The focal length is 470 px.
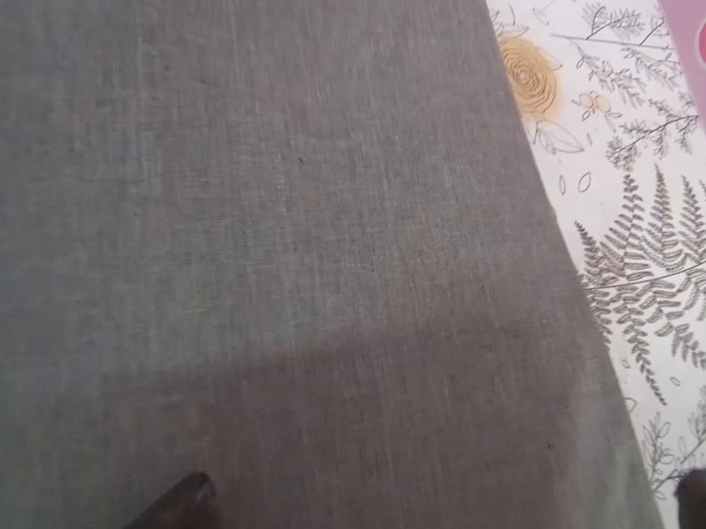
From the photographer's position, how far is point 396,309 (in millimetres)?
129

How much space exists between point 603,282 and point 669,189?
2.86 inches

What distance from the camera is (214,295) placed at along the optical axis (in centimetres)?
12.0

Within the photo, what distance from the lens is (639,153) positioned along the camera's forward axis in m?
0.210

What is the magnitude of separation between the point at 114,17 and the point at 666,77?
0.860ft

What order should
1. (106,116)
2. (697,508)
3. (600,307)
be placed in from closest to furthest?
1. (697,508)
2. (106,116)
3. (600,307)

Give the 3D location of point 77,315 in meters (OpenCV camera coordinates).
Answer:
(-0.056, 0.010, 0.114)

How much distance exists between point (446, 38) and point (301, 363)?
11.3cm

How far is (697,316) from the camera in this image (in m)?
0.188

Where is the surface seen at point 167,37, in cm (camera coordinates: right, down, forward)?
(-4.6, -5.5, 13.1)

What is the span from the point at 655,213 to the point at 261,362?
18.8 centimetres

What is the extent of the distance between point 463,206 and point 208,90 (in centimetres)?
7.6

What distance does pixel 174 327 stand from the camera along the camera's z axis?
0.117 m

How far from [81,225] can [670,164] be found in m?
0.243

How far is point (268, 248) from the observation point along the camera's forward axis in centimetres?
12.4

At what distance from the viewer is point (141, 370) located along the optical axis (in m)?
0.115

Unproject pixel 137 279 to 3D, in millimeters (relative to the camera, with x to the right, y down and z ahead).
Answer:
(-46, 3, 116)

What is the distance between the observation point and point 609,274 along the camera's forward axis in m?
0.184

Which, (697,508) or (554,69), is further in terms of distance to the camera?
(554,69)

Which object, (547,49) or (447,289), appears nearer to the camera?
(447,289)

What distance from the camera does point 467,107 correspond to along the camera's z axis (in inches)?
5.97

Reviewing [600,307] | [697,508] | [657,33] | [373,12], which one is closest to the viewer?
[697,508]

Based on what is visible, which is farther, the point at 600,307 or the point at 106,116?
the point at 600,307
